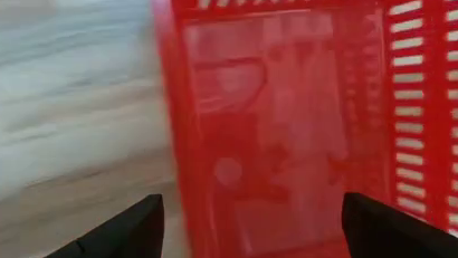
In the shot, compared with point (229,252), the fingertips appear higher.
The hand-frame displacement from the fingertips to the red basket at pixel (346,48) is 4.5cm right, 4.2cm up and 6.6cm forward.
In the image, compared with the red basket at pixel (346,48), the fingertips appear lower.
